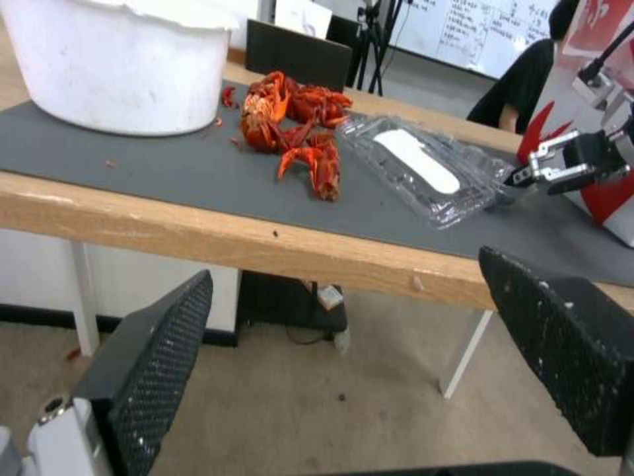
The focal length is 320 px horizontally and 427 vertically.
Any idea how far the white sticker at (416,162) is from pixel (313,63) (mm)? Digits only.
426
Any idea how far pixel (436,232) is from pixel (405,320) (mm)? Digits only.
1276
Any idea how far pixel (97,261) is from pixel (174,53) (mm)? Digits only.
944
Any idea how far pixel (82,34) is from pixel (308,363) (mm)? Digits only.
1074
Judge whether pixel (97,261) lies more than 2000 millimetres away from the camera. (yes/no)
no
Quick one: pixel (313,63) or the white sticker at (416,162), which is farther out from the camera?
pixel (313,63)
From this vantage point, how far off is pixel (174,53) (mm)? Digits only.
295
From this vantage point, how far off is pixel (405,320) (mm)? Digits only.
1515
